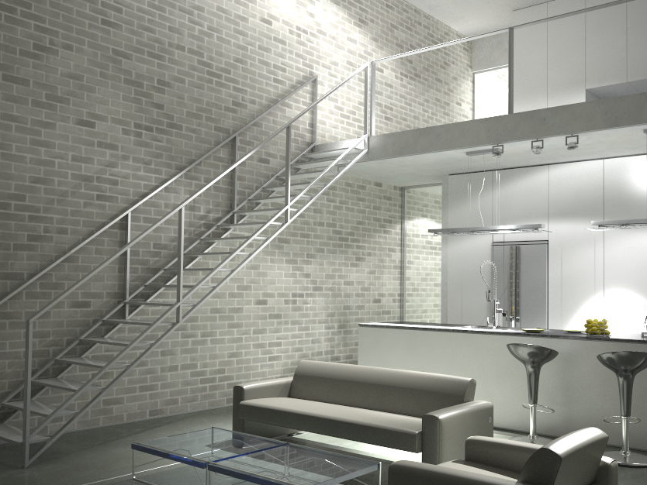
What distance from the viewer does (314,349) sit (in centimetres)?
915

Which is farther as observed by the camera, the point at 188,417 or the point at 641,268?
the point at 641,268

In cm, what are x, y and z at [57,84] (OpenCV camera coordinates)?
(-249, -147, 646)

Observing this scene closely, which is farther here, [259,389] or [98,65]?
[98,65]

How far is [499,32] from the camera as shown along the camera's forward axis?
300 inches

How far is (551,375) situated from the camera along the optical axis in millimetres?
6577

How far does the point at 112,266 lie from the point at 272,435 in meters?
2.32

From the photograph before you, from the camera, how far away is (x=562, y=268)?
8.49 metres

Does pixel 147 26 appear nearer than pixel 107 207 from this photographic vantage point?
No

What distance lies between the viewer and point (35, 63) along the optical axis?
6303 millimetres

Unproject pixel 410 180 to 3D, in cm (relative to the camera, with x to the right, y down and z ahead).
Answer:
(130, -91, 1026)

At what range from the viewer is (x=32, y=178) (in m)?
6.24

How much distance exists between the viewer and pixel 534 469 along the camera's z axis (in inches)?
121

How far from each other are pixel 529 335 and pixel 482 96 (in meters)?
6.99

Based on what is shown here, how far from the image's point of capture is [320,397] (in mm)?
6130

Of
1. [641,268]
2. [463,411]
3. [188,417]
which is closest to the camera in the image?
[463,411]

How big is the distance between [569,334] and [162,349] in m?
4.16

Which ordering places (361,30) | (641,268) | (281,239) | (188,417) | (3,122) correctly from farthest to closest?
(361,30), (281,239), (641,268), (188,417), (3,122)

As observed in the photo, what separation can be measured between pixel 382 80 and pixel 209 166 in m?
3.81

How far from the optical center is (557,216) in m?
8.58

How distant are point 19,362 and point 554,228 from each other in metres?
6.24

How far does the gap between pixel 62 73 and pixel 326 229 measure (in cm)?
410

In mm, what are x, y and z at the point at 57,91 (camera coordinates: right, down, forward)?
(-2485, -1417, 6461)
